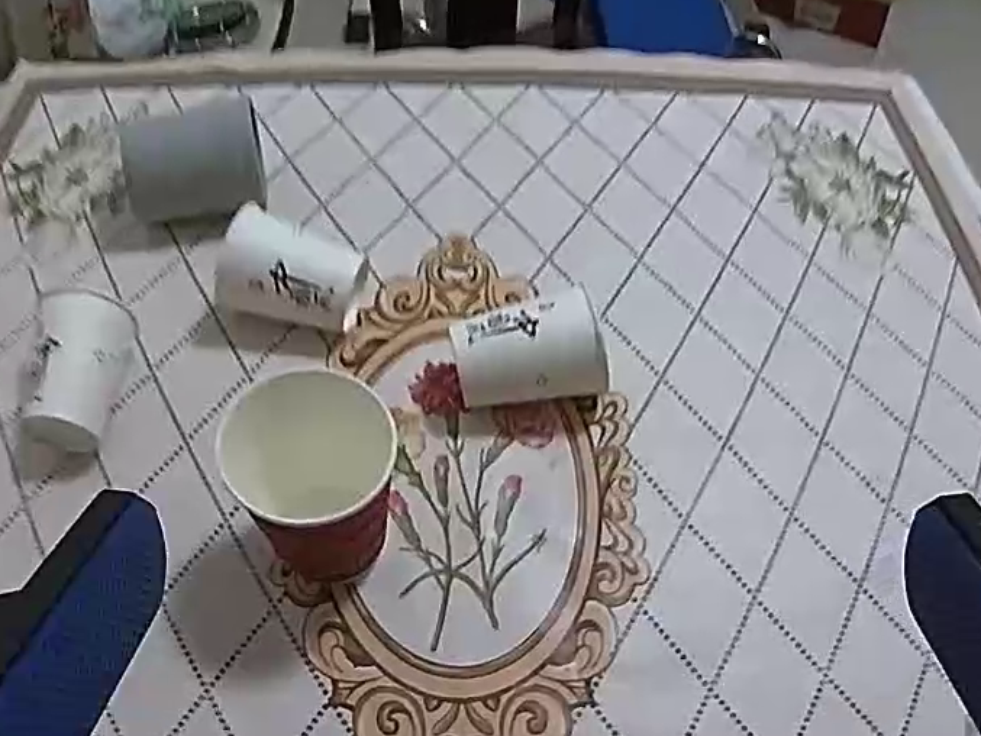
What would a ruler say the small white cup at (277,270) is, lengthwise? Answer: 96mm
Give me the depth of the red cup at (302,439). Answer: 425mm
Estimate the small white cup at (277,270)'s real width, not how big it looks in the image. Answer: 59mm
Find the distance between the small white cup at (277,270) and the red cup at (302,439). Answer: 160mm
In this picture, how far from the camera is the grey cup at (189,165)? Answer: 608mm
